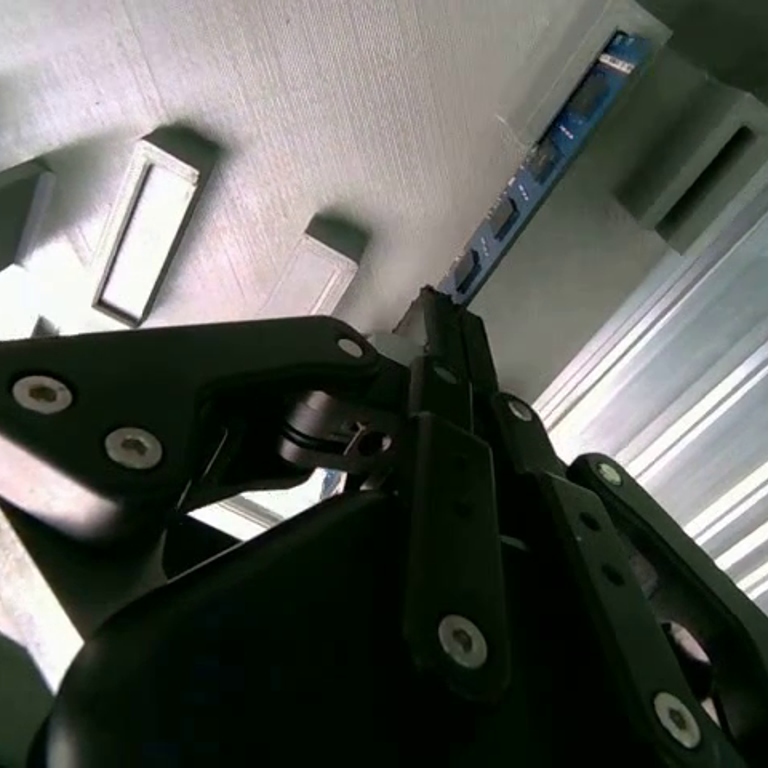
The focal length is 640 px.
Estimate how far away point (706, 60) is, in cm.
15.2
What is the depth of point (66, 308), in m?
0.20
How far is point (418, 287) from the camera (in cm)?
18.8
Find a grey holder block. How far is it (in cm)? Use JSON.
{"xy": [172, 160], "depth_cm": 16.0}
